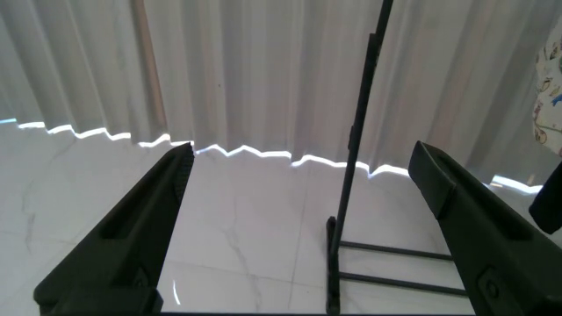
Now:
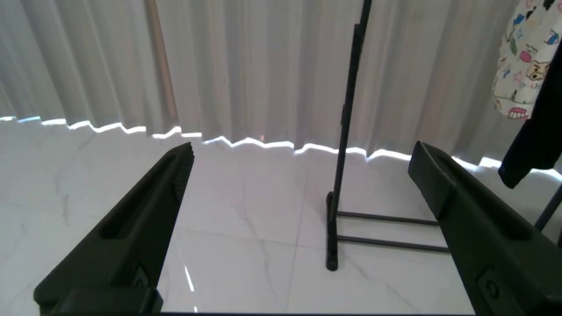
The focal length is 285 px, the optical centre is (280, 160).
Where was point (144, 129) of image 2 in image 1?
[129, 136]
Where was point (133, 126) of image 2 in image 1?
[118, 133]
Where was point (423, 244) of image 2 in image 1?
[436, 283]
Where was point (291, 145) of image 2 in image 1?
[289, 155]
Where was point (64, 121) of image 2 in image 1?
[43, 125]
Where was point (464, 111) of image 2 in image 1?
[479, 128]
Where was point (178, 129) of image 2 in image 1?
[167, 137]
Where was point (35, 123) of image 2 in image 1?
[11, 126]
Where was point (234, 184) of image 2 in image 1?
[225, 204]
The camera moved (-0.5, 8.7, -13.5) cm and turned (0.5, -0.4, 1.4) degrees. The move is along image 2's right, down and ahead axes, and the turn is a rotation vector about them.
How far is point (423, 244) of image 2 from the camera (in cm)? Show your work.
In image 1: (436, 283)
Lens distortion: small
With the camera's turn undone = (436, 283) rotated by (-0.5, 0.4, -1.4) degrees = (442, 283)
Shift in y = 283 − 244 = 39 px
Pixels from centre = 283 − 160 = 123 px
Depth = (focal length × move down − pixels from centre × move ahead) ÷ shift = (285 × 8.7 − 123 × (-13.5)) ÷ 39 = (2479.5 − (-1660.5)) ÷ 39 = 4140 ÷ 39 = 106.2 cm
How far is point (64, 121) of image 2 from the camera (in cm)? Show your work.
In image 1: (43, 125)
Lens distortion: small
With the camera's turn undone = (43, 125) rotated by (-0.5, 0.4, -1.4) degrees = (46, 133)
Shift in x = 46 − 64 = -18 px
Pixels from centre = 46 − 280 = -234 px
Depth = (focal length × move right − pixels from centre × move ahead) ÷ shift = (285 × (-0.5) − (-234) × (-13.5)) ÷ (-18) = (-142.5 − 3159) ÷ (-18) = -3301.5 ÷ (-18) = 183.4 cm
